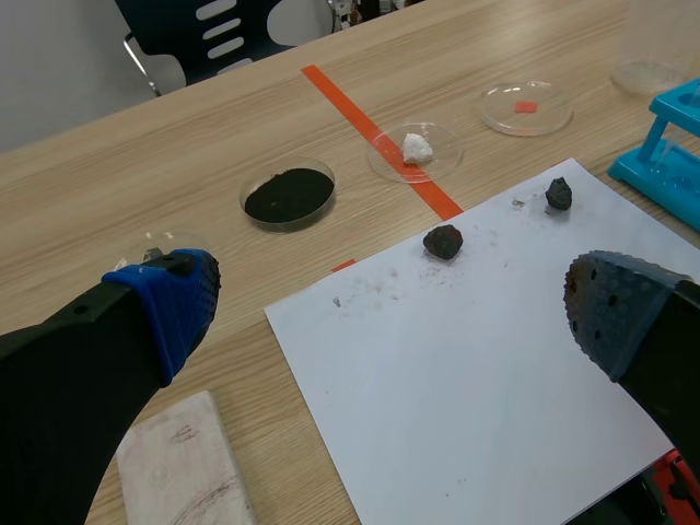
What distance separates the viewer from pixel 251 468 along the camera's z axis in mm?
256

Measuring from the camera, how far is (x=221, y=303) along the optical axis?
0.335m

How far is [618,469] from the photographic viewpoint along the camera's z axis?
232 millimetres

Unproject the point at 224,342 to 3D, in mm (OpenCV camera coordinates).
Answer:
(-94, 53, 313)

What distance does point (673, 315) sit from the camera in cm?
7.6

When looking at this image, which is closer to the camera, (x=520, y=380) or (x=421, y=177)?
(x=520, y=380)

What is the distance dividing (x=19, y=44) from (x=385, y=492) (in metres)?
1.123

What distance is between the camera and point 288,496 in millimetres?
244

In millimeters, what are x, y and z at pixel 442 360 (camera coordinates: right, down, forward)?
(58, 60, 284)

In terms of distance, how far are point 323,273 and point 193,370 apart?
0.388 feet

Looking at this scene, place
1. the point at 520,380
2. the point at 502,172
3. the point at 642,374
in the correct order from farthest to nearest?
1. the point at 502,172
2. the point at 520,380
3. the point at 642,374

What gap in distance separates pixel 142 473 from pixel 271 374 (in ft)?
0.306

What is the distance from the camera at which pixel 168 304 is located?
0.092 meters

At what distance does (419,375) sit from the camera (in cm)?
27.9

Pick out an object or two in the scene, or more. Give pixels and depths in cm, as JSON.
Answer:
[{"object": "white paper sheet", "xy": [461, 361], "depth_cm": 28.2}]

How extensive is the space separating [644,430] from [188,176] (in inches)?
17.04

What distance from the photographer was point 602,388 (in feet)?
0.850

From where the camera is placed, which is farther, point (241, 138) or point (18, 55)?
point (18, 55)
